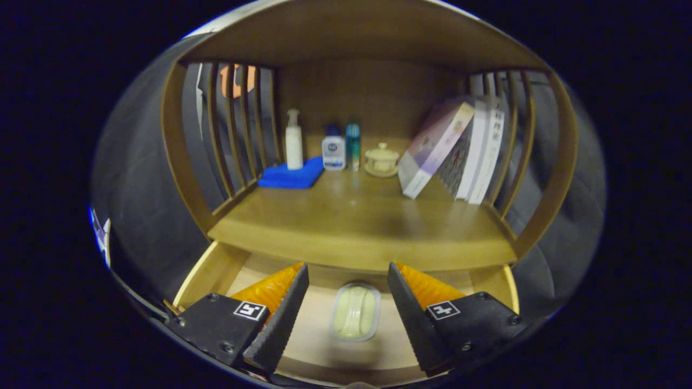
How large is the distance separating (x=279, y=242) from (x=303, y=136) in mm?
356

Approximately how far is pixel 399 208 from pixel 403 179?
96 mm

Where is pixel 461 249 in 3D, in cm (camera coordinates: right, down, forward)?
(16.2, 8.8, 20.6)

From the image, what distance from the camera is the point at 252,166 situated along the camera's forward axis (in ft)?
1.194

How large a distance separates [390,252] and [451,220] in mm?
139

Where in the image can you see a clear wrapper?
[355,312]

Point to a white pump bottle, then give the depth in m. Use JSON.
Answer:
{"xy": [293, 140], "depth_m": 0.416}

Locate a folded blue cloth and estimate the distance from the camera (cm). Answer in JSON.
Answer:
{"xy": [292, 176], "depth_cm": 37.6}

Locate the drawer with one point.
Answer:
(211, 273)

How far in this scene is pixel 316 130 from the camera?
44.1cm

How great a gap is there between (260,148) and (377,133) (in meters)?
0.307

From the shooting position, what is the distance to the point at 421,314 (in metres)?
0.064

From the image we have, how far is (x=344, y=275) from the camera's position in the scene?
284mm

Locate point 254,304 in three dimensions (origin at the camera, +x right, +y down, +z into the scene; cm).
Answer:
(-5.2, 6.6, 6.4)

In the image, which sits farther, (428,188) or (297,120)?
(297,120)

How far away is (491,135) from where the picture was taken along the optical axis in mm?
223

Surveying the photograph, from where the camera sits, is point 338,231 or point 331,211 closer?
point 338,231

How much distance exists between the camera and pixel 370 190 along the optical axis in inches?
14.37

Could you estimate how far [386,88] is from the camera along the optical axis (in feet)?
1.145

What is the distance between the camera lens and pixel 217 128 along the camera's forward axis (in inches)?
8.59

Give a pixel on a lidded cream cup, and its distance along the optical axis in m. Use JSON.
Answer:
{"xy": [381, 159], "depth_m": 0.386}

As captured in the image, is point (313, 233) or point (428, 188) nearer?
point (313, 233)
